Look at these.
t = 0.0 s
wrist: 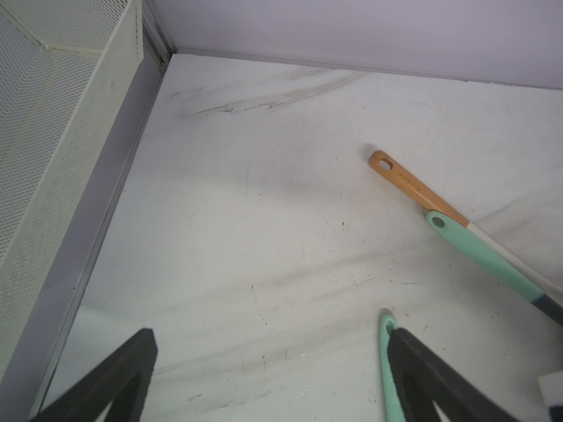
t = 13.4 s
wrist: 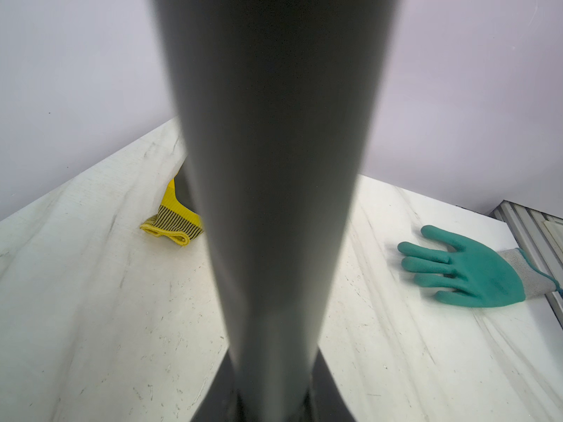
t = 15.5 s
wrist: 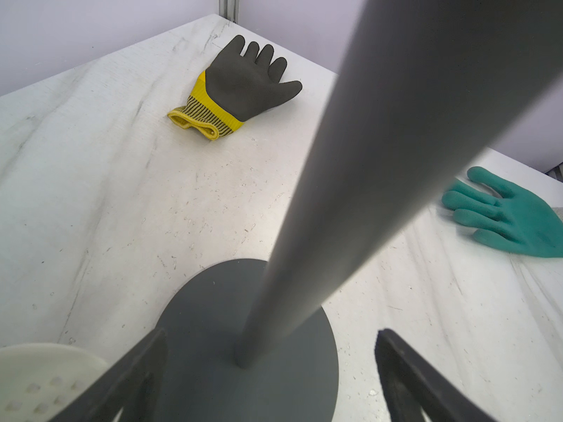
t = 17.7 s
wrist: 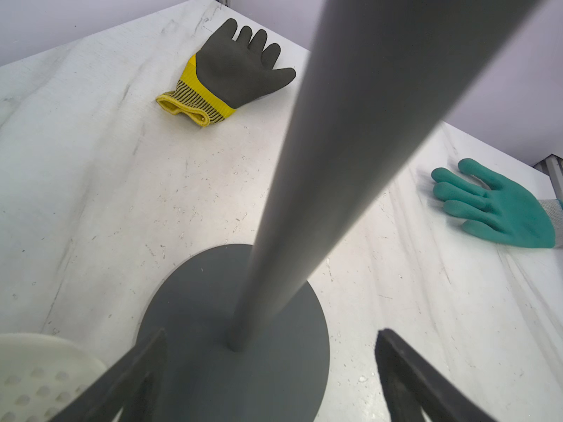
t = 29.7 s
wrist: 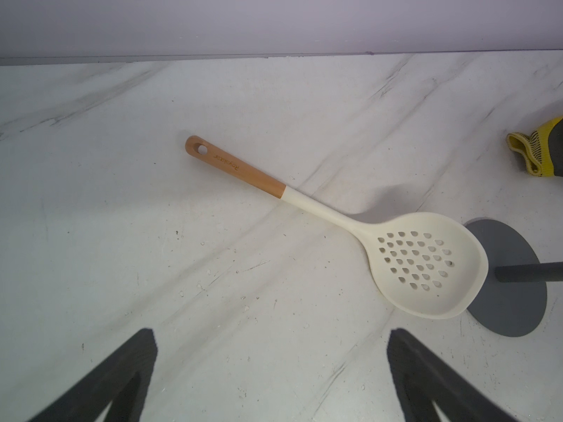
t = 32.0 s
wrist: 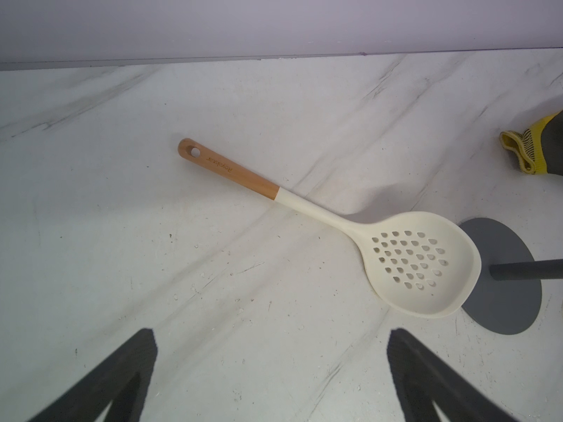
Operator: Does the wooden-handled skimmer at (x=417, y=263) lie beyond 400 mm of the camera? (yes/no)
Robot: no
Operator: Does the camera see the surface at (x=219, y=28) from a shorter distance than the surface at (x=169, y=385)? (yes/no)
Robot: no
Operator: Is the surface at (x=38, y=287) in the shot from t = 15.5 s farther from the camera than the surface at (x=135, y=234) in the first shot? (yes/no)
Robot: no
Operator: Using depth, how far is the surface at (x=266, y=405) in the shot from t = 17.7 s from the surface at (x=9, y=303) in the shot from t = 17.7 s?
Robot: 185 mm
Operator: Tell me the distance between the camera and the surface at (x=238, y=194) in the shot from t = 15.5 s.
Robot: 255 mm
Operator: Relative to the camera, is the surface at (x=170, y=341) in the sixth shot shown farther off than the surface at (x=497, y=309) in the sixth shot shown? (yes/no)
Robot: no
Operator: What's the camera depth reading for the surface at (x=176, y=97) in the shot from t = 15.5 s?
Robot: 319 mm
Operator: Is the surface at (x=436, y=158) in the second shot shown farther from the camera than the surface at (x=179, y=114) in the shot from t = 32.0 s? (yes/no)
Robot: yes
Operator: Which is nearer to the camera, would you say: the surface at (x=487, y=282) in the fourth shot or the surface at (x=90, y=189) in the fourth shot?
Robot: the surface at (x=90, y=189) in the fourth shot
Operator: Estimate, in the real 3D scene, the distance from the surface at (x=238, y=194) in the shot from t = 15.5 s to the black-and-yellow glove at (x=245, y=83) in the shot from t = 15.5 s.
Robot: 156 mm
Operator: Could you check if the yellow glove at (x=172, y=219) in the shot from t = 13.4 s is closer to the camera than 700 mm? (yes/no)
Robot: yes
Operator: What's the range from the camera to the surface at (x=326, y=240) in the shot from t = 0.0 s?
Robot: 286 mm
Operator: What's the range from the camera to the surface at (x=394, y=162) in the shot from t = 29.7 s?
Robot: 339 mm
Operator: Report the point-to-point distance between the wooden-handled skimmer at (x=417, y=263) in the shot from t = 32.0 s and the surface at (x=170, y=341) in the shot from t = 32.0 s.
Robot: 283 mm
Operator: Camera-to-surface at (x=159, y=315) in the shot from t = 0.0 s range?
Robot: 273 mm
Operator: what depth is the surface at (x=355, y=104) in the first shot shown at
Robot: 334 mm
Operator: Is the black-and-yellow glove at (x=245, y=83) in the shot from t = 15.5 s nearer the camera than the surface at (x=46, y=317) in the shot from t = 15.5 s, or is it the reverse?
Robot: the surface at (x=46, y=317) in the shot from t = 15.5 s
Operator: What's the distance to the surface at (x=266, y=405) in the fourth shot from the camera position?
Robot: 159 mm
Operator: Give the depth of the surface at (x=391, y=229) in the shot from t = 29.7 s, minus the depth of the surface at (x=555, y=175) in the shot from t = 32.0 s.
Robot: -103 mm
